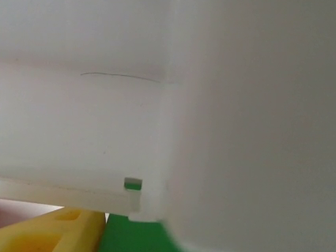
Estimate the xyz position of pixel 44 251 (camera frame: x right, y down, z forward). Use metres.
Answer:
(-0.029, 0.029, 0.073)

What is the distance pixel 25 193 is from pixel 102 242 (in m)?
0.02

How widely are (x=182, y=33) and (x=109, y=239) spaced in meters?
0.06

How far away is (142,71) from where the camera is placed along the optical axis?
0.09 meters

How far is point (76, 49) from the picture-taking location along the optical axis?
0.291ft

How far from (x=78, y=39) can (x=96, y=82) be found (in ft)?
0.04

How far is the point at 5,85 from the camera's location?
9.4 cm

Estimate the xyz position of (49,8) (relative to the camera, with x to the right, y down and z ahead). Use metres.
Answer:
(-0.033, -0.033, 0.084)

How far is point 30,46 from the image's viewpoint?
0.291 feet

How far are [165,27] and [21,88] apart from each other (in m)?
0.05

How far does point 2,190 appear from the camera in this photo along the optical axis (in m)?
0.07

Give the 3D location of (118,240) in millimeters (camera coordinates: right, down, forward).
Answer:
(-13, 30, 84)

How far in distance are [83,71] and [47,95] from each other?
0.01 meters

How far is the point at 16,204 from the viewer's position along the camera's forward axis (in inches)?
4.45

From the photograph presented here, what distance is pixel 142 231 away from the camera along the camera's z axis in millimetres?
89

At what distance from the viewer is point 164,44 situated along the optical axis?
0.286 feet

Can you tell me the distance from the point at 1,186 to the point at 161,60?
0.05m

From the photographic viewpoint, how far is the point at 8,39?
0.09 metres
